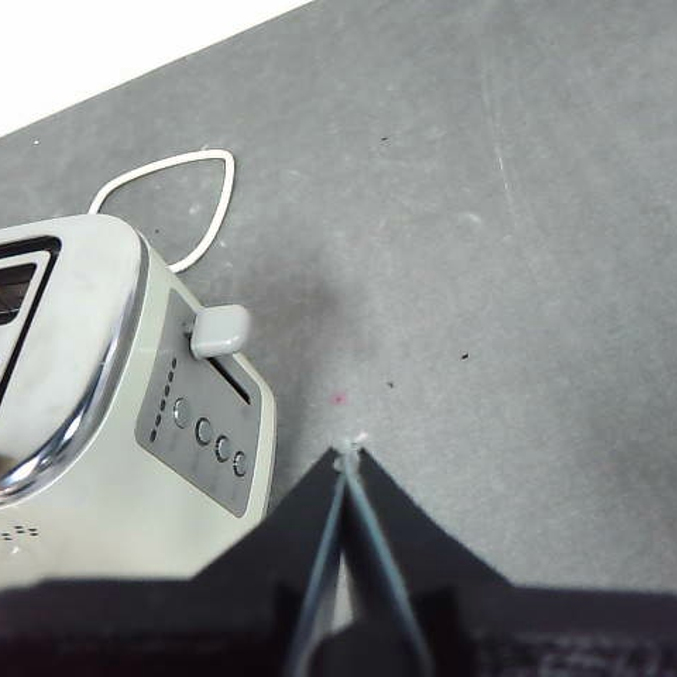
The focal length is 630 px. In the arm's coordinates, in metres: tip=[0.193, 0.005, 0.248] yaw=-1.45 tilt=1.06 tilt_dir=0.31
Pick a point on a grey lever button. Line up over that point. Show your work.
Grey lever button: pixel (219, 330)
Going straight down, the gripper lands at: (501, 673)
Offset right in the picture: about -0.103 m
Offset up in the picture: about 0.132 m
Picture right, in the arm's axes = (cos(yaw), sin(yaw)) = (cos(-1.45), sin(-1.45)) = (0.121, -0.993)
Picture up, in the arm's axes = (-sin(yaw), cos(yaw)) = (0.993, 0.121)
Move = offset right * picture right + offset up * picture up = -0.103 * (0.121, -0.993) + 0.132 * (0.993, 0.121) = (0.119, 0.118) m
Goal = tip + move = (0.193, 0.005) + (0.119, 0.118) = (0.312, 0.123) m
Length of the move = sqrt(0.119^2 + 0.118^2) = 0.168 m
Lined up already (within 0.02 m)? 0.168 >= 0.02, so no
